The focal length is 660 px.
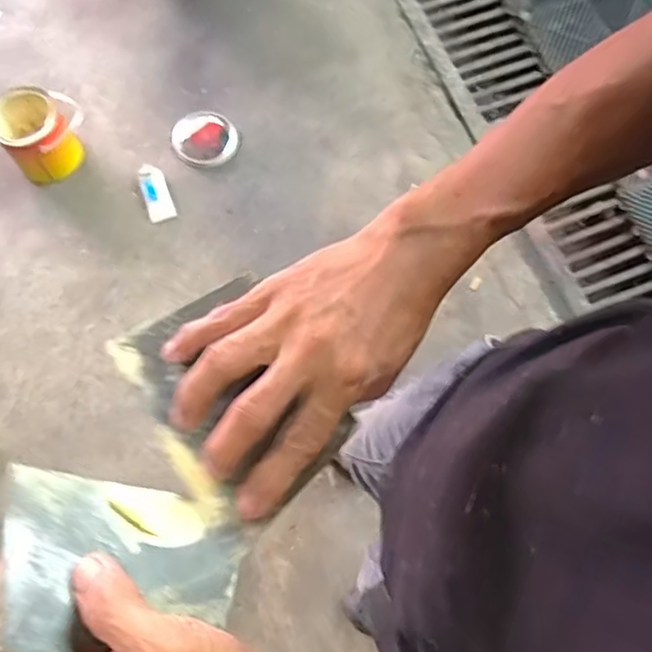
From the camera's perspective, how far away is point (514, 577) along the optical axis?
0.32 meters

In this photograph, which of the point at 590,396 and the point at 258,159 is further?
the point at 258,159

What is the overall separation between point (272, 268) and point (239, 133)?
394 mm

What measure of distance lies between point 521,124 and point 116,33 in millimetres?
1651

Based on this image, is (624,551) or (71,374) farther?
(71,374)

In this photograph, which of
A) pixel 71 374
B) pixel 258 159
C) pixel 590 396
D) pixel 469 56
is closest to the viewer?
pixel 590 396

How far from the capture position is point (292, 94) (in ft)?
5.47

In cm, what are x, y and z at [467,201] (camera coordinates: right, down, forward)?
(7.8, -6.9, 36.2)

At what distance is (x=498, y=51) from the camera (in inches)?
69.20

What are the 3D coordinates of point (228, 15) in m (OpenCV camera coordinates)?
(-0.263, -0.835, 1.767)

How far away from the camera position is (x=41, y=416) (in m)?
1.42

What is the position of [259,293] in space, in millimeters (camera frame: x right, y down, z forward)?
(-37, -18, 360)

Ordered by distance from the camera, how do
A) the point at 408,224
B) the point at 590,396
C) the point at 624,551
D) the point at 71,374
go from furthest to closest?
the point at 71,374 → the point at 408,224 → the point at 590,396 → the point at 624,551

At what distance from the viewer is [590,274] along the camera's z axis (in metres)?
1.58

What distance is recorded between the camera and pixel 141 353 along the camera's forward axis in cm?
38.9

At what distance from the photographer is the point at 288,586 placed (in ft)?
4.30

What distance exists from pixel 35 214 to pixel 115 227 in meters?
0.17

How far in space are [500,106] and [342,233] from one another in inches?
22.99

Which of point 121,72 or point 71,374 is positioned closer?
point 71,374

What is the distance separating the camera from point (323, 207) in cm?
153.8

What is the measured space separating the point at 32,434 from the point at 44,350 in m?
0.18

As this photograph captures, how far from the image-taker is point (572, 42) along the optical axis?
5.785ft

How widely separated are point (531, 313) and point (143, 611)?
134.7 cm
